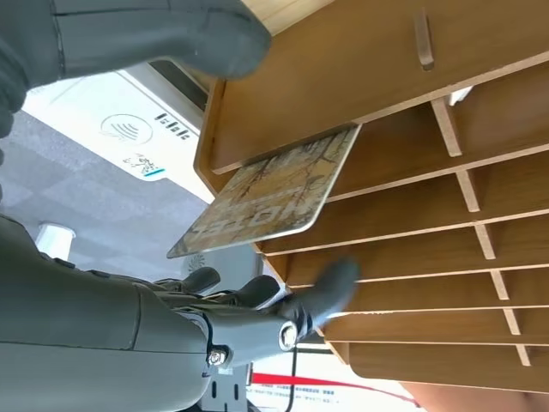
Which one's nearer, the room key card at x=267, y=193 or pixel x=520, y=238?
the room key card at x=267, y=193
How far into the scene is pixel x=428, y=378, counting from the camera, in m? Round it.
0.21 metres
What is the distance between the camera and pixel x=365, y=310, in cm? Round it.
19 centimetres
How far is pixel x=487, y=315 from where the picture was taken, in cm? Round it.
18 centimetres
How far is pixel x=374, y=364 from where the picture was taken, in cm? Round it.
23 centimetres
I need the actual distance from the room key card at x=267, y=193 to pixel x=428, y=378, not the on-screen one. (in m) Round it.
0.16 metres
